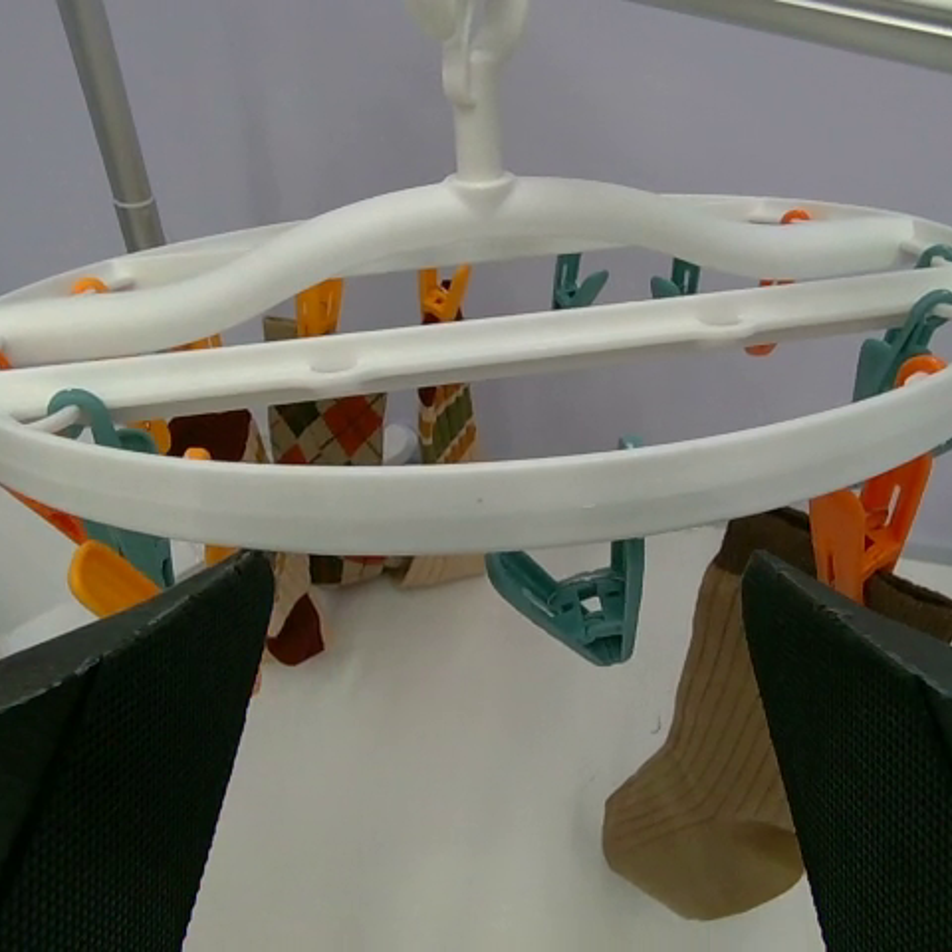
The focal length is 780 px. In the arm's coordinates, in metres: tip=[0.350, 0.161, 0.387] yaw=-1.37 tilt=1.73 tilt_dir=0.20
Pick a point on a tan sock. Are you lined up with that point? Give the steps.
Tan sock: at (699, 828)
Going straight down, the gripper lands at: (504, 568)
Error right in the image ~ 0.084 m
Error up in the image ~ 0.049 m (measured parallel to the ground, though from here the point appears below the landing spot)
Image right, in the arm's axes = (cos(yaw), sin(yaw)) = (cos(-1.37), sin(-1.37)) = (0.199, -0.980)
Image up, in the arm's axes = (-sin(yaw), cos(yaw)) = (0.980, 0.199)
Move = error right * image right + error up * image up = 0.084 * (0.199, -0.980) + 0.049 * (0.980, 0.199) = (0.065, -0.073) m
Target = tip + move = (0.350, 0.161) + (0.065, -0.073) = (0.415, 0.088) m
Length of the move = sqrt(0.065**2 + (-0.073)**2) = 0.098 m
Lined up (within 0.02 m)? 0.098 >= 0.02, so no
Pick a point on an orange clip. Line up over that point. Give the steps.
Orange clip: at (861, 530)
Going straight down, the gripper lands at: (504, 568)
Error right in the image ~ 0.089 m
Error up in the image ~ 0.037 m
Image right, in the arm's axes = (cos(yaw), sin(yaw)) = (cos(-1.37), sin(-1.37)) = (0.199, -0.980)
Image up, in the arm's axes = (-sin(yaw), cos(yaw)) = (0.980, 0.199)
Move = error right * image right + error up * image up = 0.089 * (0.199, -0.980) + 0.037 * (0.980, 0.199) = (0.054, -0.080) m
Target = tip + move = (0.350, 0.161) + (0.054, -0.080) = (0.404, 0.081) m
Length of the move = sqrt(0.054**2 + (-0.080)**2) = 0.097 m
Lined up before the move (within 0.02 m)? 0.097 >= 0.02, so no
